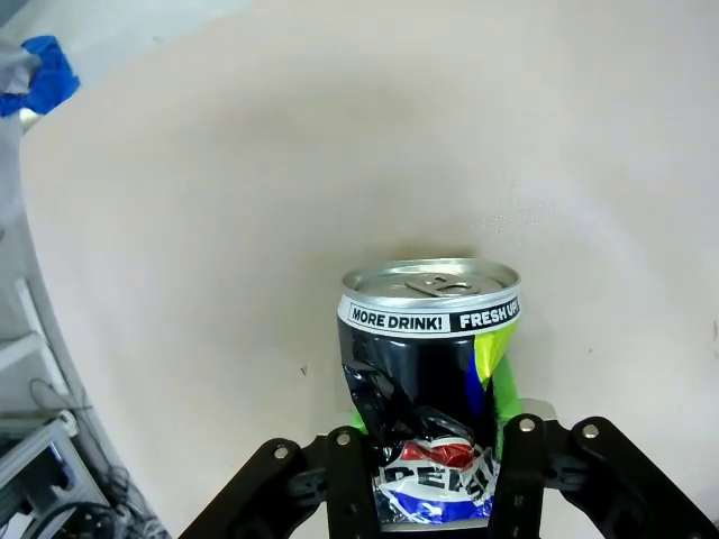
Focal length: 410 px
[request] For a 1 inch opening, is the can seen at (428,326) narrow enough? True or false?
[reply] False
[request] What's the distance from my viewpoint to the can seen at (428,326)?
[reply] The depth is 10.0 centimeters.
